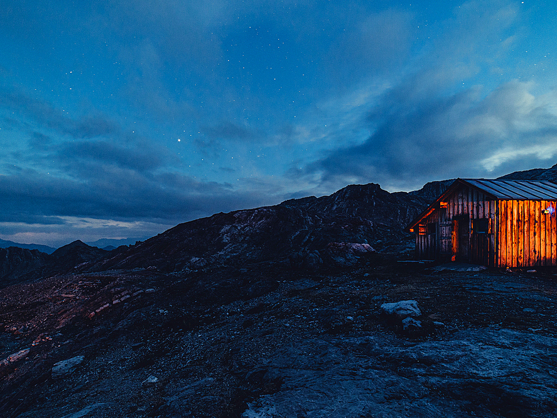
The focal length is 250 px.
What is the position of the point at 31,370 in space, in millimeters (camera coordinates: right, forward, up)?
(-9740, 10116, -6409)

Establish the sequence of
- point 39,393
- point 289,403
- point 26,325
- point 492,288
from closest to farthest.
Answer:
point 289,403
point 39,393
point 492,288
point 26,325

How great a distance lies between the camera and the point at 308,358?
669 cm

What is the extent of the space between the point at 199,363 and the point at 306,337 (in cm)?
351

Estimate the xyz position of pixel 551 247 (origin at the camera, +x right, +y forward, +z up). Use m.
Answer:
(16.14, 14.58, -2.32)

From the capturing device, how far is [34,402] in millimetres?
7854

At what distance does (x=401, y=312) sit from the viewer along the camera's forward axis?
8092 mm

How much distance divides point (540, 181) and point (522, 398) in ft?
69.7

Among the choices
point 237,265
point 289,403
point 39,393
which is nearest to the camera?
point 289,403

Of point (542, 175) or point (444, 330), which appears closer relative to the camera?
point (444, 330)

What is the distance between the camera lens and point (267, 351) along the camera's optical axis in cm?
770

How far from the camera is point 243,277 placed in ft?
61.0

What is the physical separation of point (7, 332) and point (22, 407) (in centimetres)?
1001

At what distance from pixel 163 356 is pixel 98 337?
5.11 meters

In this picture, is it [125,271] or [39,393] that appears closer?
[39,393]

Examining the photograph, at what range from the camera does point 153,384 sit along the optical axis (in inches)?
283

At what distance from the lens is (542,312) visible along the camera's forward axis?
7.84 m

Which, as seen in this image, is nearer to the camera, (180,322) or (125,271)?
(180,322)

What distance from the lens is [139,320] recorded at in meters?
12.9

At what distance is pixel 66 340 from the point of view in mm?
12400

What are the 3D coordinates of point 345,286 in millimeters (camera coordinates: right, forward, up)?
(3887, 14435, -4541)

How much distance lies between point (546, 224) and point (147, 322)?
23009 millimetres

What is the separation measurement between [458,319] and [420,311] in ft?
3.42
